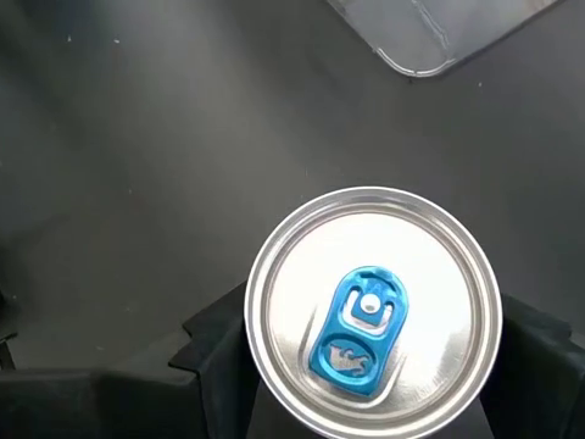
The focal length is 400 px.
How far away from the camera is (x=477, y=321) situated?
3.31 inches

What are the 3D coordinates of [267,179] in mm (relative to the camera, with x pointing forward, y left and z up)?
(247, 15, 24)

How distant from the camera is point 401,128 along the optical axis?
0.829 feet

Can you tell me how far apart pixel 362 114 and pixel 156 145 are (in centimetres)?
13.5

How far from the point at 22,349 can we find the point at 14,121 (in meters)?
0.150

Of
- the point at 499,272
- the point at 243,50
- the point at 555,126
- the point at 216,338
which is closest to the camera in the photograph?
the point at 216,338

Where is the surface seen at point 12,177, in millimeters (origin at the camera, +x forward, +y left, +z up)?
(261, 174, 26)

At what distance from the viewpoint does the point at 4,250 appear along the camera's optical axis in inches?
9.62

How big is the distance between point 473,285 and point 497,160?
196 mm

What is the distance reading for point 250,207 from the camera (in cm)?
24.2

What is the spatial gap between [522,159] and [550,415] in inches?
8.58

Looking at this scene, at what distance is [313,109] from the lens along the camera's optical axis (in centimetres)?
26.2

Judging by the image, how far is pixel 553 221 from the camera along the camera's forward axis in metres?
0.225

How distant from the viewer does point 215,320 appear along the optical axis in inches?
3.10

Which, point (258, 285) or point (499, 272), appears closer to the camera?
point (258, 285)

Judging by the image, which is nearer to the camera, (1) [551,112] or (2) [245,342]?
(2) [245,342]

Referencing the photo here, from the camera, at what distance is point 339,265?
8.0cm
